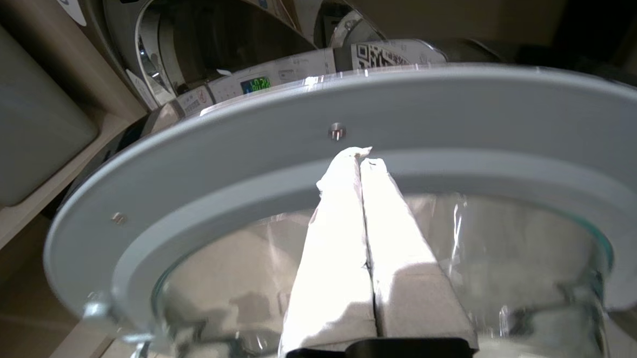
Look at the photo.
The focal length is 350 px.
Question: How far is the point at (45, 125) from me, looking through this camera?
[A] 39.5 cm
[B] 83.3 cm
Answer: [B] 83.3 cm

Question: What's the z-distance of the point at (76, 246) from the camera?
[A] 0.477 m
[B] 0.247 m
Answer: [B] 0.247 m

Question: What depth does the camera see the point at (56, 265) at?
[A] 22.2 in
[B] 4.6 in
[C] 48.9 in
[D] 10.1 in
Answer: [D] 10.1 in

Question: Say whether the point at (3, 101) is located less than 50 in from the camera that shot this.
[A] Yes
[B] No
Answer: [A] Yes

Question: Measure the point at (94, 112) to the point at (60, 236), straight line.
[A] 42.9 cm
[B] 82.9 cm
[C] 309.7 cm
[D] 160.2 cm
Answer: [B] 82.9 cm

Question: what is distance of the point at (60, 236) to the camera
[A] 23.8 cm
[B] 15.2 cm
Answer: [A] 23.8 cm

